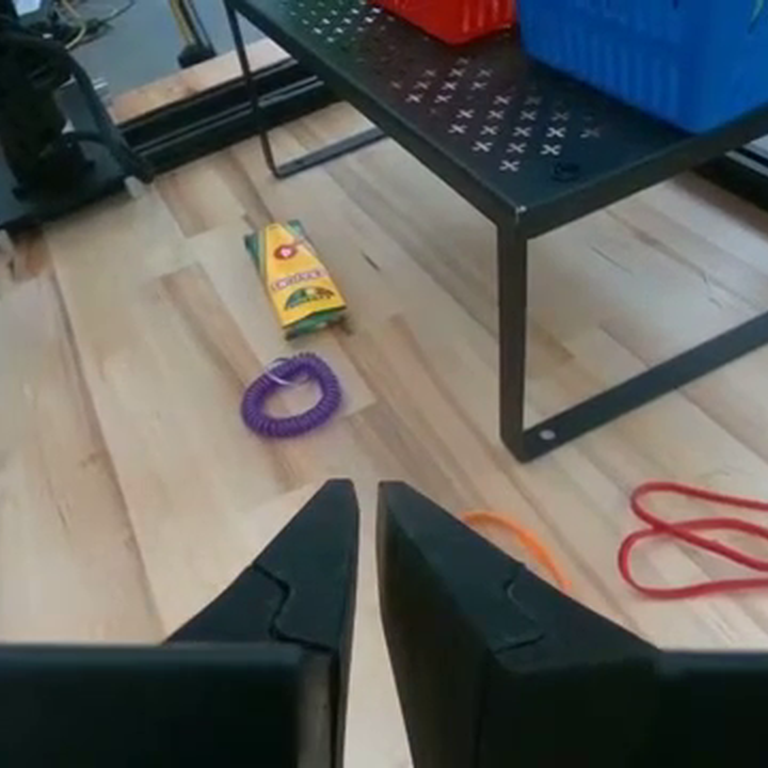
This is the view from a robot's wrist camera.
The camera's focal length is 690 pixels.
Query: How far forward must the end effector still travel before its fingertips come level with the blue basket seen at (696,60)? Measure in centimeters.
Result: 11.8
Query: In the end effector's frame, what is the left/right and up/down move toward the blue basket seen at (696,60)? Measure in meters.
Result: right 0.099, up 0.075
